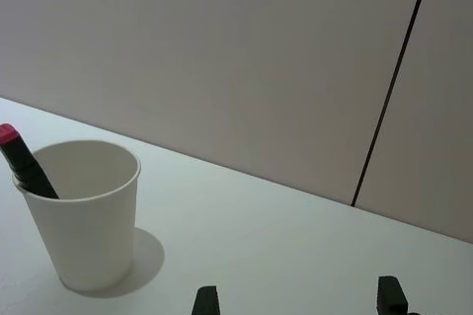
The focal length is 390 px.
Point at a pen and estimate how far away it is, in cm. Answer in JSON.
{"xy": [27, 169], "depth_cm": 26.1}
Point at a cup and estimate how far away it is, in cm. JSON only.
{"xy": [86, 227], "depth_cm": 28.8}
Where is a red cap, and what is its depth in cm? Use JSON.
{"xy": [2, 133], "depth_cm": 24.2}
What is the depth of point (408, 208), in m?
0.490
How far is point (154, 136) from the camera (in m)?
0.547
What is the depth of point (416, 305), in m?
0.401
